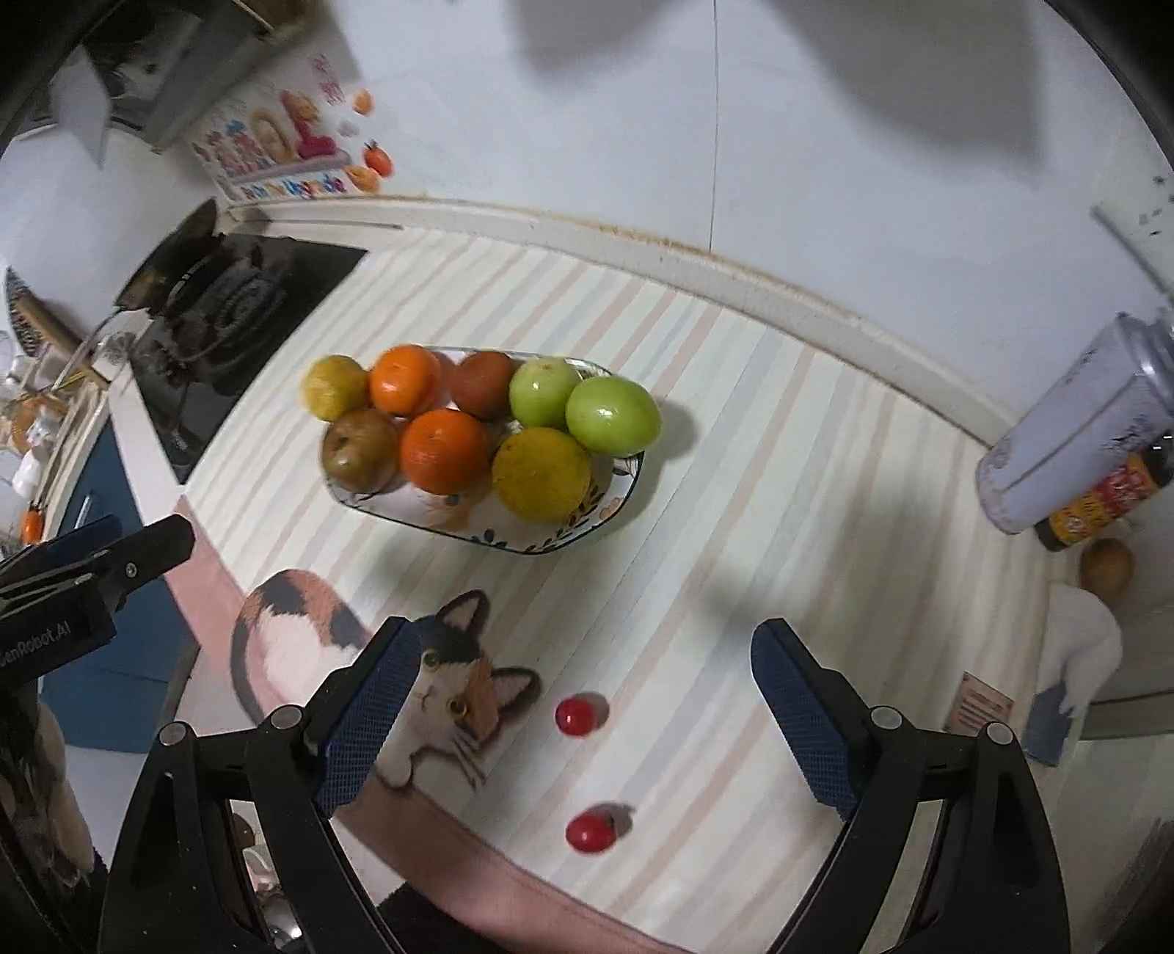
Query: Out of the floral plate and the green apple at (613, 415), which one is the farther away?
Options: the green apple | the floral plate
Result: the floral plate
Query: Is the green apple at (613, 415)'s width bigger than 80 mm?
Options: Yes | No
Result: No
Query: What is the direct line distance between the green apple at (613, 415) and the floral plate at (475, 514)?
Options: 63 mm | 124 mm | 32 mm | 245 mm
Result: 124 mm
